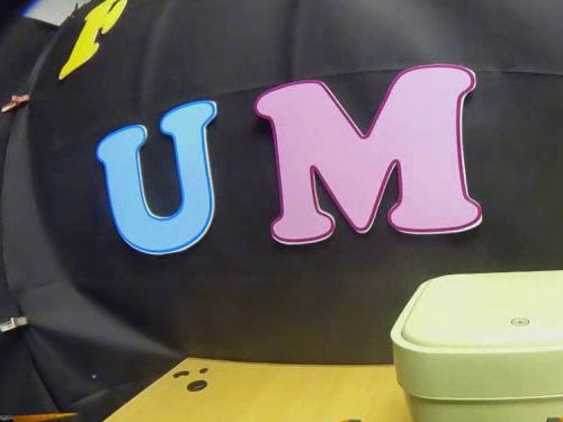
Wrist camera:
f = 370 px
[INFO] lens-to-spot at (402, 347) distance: 22.2cm
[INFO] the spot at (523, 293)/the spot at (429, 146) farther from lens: the spot at (429, 146)
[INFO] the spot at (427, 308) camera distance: 27.1cm
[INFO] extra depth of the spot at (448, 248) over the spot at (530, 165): 8.3cm
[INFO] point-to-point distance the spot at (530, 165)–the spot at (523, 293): 30.3cm
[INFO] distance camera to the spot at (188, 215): 69.9cm
